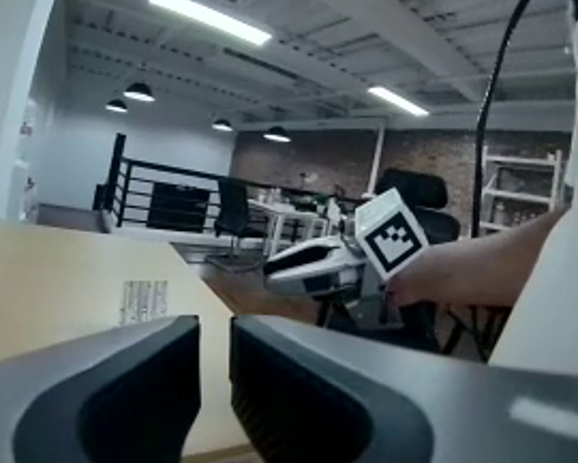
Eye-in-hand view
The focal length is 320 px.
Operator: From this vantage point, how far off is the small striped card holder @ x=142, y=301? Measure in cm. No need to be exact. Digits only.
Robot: 53
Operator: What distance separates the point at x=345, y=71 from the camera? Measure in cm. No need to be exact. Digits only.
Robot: 452
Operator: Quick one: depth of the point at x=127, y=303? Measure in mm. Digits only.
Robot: 505
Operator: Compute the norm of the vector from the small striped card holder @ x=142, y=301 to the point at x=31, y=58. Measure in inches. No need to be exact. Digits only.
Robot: 61
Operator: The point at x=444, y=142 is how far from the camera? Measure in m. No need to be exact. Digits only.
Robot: 4.83
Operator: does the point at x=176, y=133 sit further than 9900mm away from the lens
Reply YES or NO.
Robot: NO.
